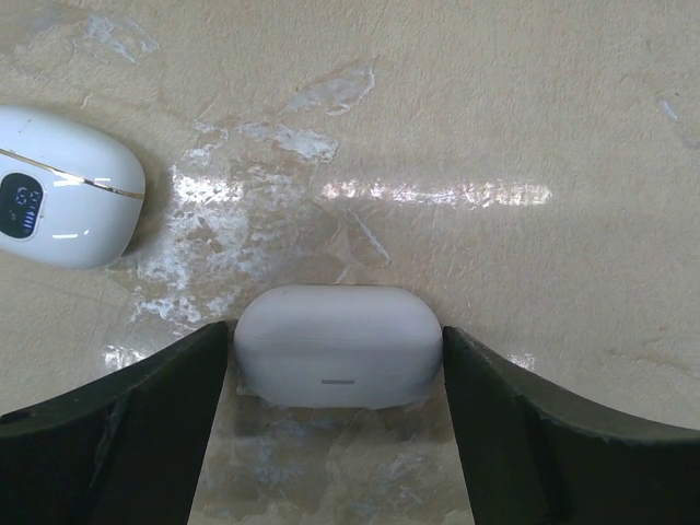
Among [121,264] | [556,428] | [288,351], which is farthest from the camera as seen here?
[121,264]

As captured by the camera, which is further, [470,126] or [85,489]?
[470,126]

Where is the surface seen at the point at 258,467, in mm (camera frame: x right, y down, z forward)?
(-36, 74, 156)

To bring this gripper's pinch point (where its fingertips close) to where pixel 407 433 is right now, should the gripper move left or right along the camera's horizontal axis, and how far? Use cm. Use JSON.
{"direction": "right", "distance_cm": 2.7}

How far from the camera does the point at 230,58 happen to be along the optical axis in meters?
0.14

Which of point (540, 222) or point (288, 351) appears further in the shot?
point (540, 222)

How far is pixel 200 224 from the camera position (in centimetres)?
14.8

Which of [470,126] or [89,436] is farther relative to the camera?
[470,126]

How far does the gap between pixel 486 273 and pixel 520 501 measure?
3.36 inches

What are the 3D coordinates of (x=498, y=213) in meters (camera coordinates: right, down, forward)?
(0.050, -0.018, 0.150)

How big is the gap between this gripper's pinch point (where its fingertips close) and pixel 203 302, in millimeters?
47

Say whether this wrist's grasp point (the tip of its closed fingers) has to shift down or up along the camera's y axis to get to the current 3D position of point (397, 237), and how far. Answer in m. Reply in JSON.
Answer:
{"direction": "up", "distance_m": 0.034}

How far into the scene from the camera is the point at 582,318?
0.15m

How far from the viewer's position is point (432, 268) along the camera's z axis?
0.15 metres

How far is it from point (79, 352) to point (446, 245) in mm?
137

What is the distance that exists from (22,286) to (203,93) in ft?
0.30

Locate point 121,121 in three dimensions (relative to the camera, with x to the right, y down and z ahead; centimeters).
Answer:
(-8.0, -4.9, 14.4)

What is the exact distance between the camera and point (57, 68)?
142 mm

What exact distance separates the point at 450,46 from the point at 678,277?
117 mm

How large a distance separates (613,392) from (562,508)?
0.11 metres

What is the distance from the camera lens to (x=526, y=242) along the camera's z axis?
0.15 meters

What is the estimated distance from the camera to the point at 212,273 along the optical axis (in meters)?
0.15

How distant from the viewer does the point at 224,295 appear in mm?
150

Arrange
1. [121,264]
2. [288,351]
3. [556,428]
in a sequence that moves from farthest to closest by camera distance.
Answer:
[121,264] → [288,351] → [556,428]

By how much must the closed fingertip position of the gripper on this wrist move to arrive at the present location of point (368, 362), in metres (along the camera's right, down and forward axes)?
(0.011, 0.005, -0.020)

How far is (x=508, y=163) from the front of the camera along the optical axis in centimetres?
14.9

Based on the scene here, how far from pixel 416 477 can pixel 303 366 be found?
0.07m
